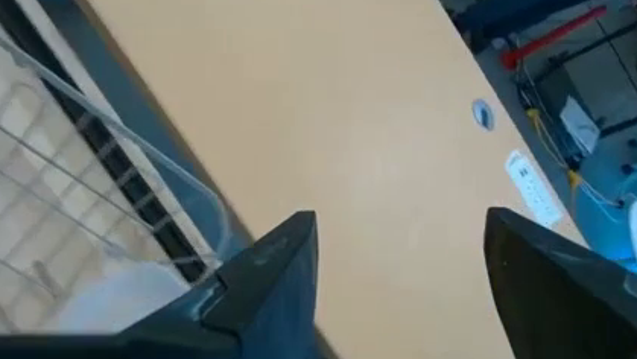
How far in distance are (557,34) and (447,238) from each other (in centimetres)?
231.3

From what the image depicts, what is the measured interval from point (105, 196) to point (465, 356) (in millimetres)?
588

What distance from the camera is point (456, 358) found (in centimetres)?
76.7

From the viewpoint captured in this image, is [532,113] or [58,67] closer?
[58,67]

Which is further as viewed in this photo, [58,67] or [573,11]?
[573,11]

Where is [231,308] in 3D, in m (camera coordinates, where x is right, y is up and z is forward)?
(-0.011, -0.017, 0.067)

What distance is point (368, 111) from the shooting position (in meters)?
0.804

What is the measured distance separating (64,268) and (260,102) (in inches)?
12.32

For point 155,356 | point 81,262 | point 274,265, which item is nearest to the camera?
point 155,356

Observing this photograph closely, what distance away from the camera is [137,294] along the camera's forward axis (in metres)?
0.503

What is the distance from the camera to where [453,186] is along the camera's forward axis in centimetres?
89.1

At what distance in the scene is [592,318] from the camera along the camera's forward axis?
0.066 metres

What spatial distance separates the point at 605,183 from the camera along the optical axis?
3034mm

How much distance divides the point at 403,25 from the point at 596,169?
103.66 inches

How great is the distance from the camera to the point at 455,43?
104.4 cm

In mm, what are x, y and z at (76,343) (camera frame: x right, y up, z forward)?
(-17, -12, 37)

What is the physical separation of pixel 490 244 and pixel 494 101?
3.492 feet

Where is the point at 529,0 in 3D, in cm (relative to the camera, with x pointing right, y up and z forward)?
(98.6, 83.1, 218.8)

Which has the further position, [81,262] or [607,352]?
[81,262]

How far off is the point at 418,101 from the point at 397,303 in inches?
14.83

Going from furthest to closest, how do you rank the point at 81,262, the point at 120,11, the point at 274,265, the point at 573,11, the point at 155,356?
the point at 573,11 > the point at 120,11 > the point at 81,262 > the point at 274,265 > the point at 155,356

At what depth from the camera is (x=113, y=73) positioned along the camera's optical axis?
0.558 m

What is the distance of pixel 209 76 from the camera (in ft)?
2.067
